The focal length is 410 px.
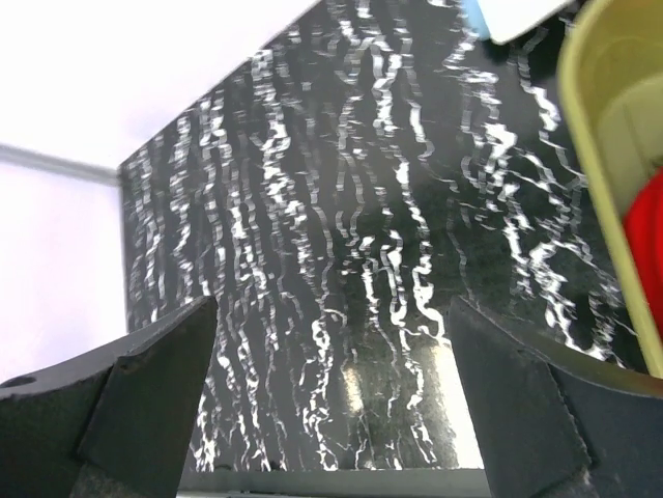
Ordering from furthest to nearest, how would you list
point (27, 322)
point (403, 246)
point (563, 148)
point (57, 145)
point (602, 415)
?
point (57, 145) > point (27, 322) > point (403, 246) > point (563, 148) > point (602, 415)

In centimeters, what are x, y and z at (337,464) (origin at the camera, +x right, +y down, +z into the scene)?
(0.2, 28.4, 54.4)

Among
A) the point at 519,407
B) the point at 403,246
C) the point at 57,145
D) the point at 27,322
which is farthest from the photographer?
the point at 57,145

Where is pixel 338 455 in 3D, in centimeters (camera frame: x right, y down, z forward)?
(0.3, 27.3, 54.4)

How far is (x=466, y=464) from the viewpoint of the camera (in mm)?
446

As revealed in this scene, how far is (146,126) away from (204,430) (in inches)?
25.18

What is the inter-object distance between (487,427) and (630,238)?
30.9cm

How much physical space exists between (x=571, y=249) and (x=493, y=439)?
0.360 m

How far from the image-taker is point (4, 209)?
0.816 m

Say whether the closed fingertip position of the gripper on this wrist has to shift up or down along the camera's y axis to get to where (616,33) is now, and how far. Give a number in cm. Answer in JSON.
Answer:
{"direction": "up", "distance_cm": 17.9}

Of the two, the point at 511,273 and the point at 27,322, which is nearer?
the point at 511,273

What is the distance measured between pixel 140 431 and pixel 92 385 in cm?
2.3

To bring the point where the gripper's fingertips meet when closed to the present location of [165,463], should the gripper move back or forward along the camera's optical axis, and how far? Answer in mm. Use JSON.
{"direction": "back", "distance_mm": 44}

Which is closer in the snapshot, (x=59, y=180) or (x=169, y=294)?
(x=169, y=294)

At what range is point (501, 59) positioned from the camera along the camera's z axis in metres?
0.468

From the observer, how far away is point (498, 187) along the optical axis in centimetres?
45.6

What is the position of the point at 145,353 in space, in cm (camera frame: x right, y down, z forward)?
(-4.5, 2.4, 9.6)

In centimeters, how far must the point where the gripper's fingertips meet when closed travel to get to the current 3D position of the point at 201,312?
4.5

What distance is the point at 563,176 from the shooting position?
0.418 meters

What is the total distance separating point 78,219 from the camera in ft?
3.038

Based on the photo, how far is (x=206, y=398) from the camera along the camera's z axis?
71.7 cm

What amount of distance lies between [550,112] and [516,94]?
0.147ft

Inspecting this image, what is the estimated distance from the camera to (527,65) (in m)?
0.450

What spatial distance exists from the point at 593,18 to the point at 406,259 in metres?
0.309

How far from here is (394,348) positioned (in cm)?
51.2

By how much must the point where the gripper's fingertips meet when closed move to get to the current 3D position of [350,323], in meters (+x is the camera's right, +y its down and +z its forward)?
(0.022, 0.075, 0.405)

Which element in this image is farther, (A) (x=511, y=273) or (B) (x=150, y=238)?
(B) (x=150, y=238)
